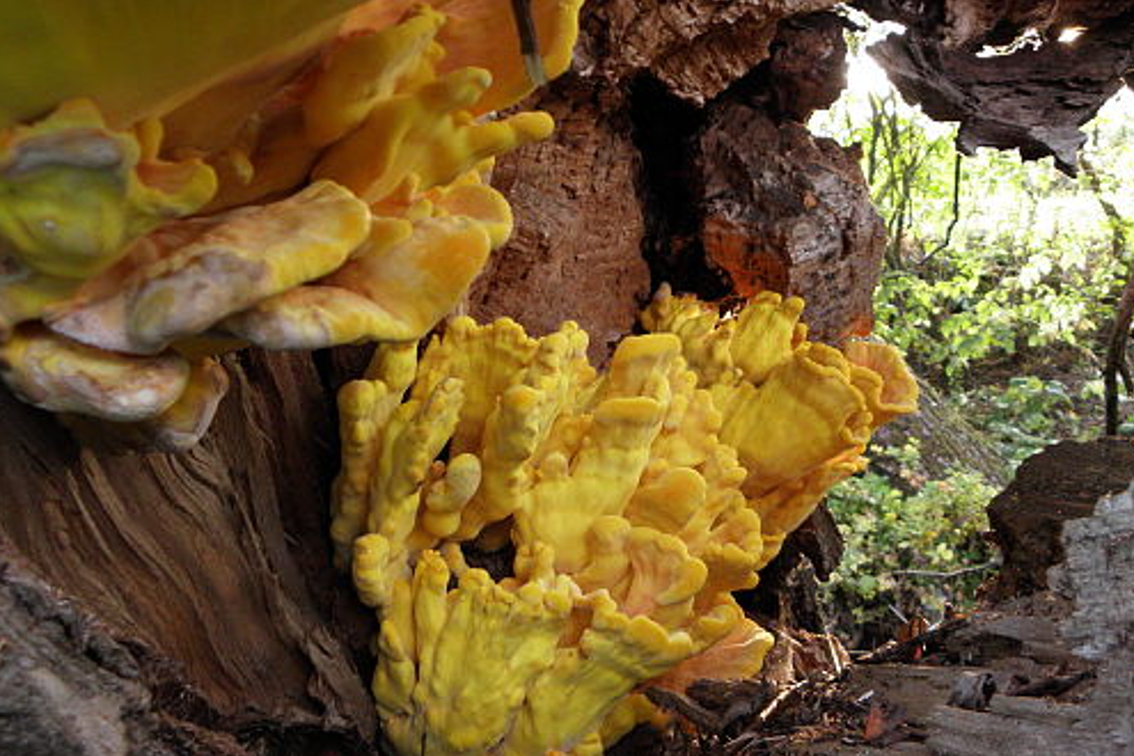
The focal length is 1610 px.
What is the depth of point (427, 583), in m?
0.887
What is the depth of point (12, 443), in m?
0.771
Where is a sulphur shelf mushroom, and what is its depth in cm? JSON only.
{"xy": [580, 528], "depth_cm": 92.6}
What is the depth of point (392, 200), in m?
0.766
